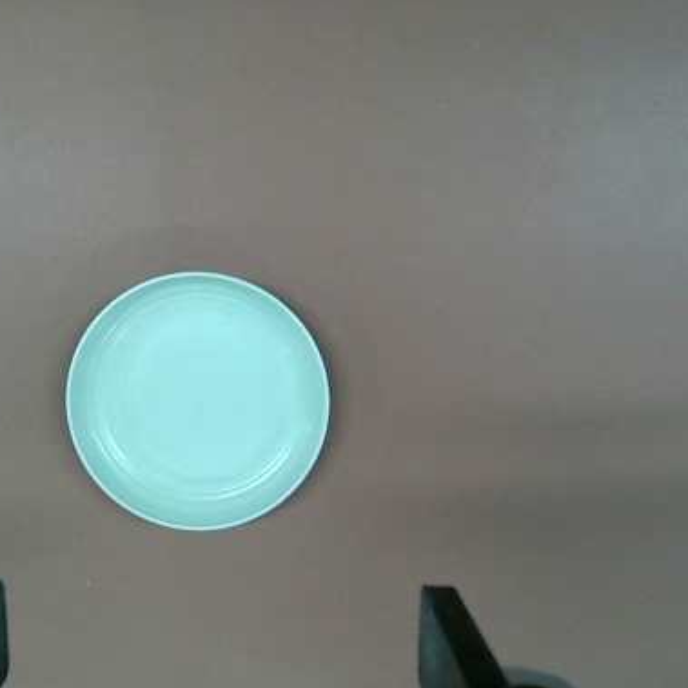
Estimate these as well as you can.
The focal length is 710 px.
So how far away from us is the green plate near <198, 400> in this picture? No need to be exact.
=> 55 centimetres
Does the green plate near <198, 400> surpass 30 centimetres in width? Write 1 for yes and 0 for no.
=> 0
